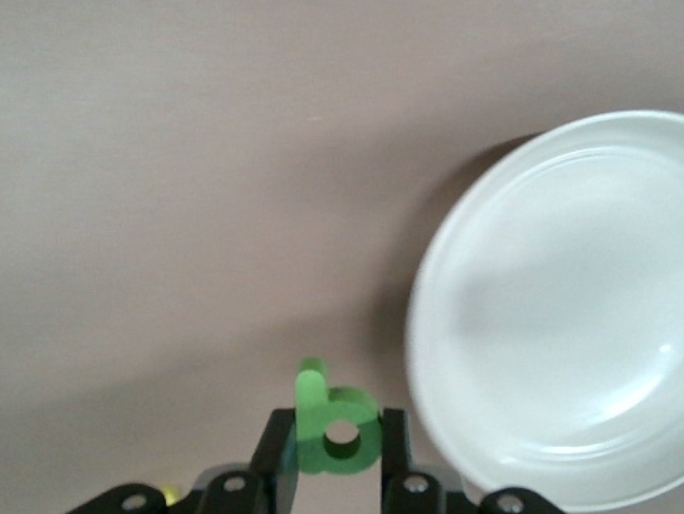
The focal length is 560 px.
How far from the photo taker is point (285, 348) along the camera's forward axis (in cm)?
27.2

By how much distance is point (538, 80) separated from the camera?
248 mm

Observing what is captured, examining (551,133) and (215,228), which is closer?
(551,133)

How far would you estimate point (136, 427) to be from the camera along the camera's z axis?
27.7cm

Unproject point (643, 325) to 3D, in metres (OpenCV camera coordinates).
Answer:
(0.157, 0.036, 0.278)

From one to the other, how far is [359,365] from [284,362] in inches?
1.47

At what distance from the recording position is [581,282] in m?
0.270

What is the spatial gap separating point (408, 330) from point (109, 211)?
14.9cm

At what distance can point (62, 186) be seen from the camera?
0.247 metres

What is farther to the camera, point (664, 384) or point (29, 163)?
point (664, 384)

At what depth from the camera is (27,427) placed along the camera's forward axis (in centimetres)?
27.3

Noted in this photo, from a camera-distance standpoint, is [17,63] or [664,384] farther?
[664,384]

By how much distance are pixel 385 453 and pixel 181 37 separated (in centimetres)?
19.0

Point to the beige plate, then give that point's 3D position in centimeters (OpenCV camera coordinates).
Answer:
[604, 298], at (13.3, 2.1, 27.3)

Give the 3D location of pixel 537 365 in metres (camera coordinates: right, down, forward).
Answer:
(0.100, 0.056, 0.278)

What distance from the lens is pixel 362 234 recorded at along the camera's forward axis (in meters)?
0.260

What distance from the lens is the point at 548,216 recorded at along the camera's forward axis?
0.260m

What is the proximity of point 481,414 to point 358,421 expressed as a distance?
14.3cm
